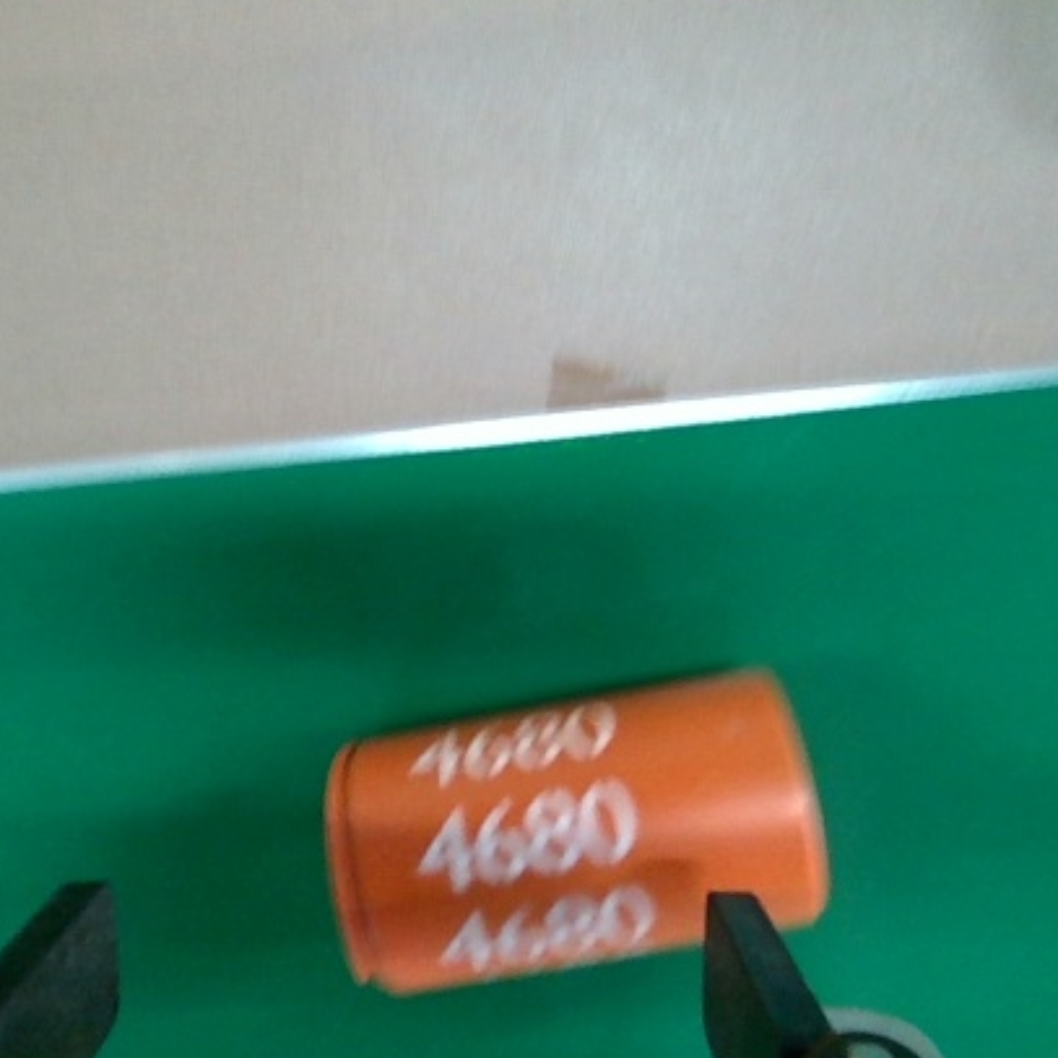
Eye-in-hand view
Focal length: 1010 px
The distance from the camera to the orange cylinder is 0.171 m.
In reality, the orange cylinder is 0.045 m wide.
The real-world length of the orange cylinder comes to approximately 0.084 m.
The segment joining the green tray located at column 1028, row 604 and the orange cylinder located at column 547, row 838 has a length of 0.102 m.
